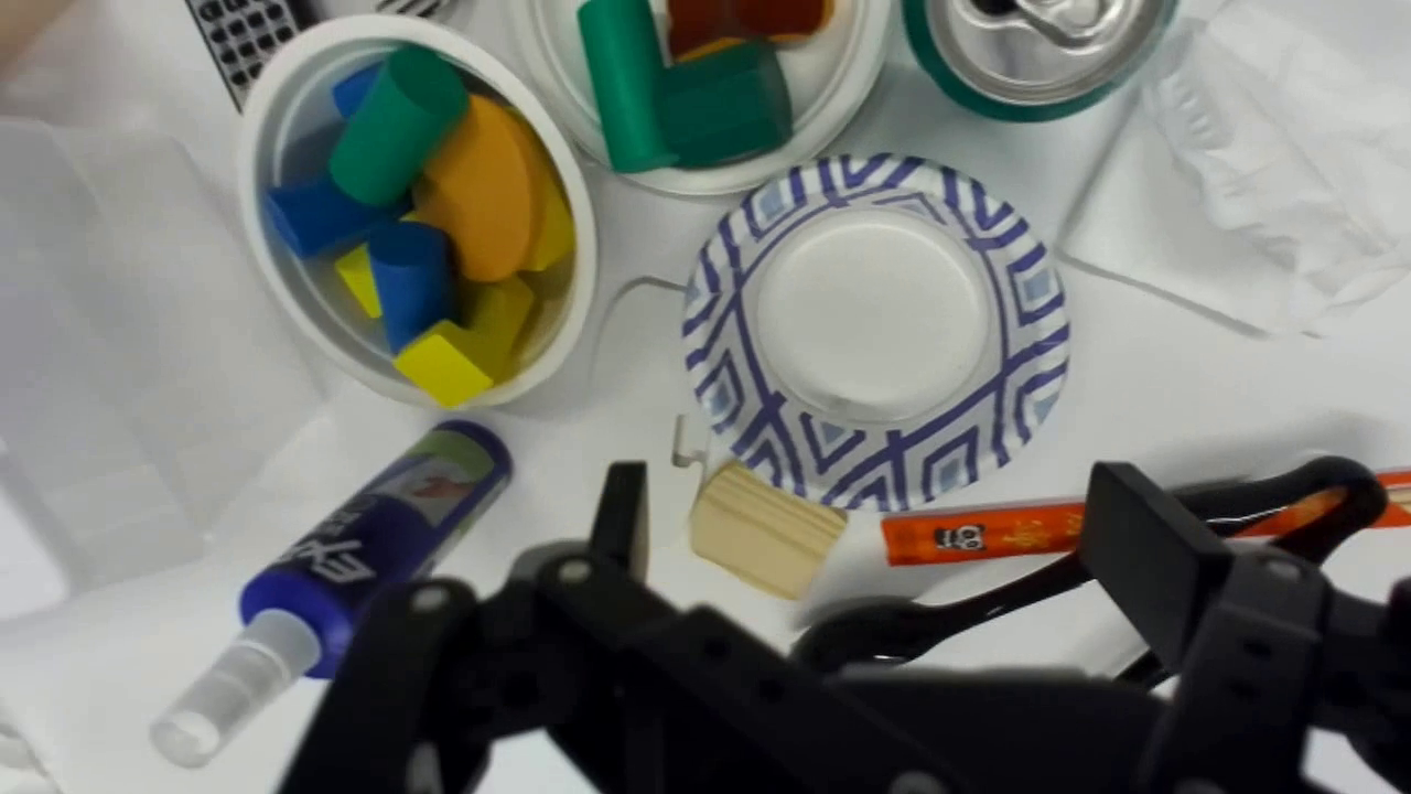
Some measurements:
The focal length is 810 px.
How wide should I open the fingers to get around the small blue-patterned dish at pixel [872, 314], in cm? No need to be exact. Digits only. 14
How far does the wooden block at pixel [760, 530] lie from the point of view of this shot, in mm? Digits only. 399
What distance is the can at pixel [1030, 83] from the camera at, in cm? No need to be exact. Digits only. 19
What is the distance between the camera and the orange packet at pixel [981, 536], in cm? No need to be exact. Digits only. 37
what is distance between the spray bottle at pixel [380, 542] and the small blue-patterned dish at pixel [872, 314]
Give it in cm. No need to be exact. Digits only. 23
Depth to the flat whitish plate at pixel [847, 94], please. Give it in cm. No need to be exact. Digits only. 30
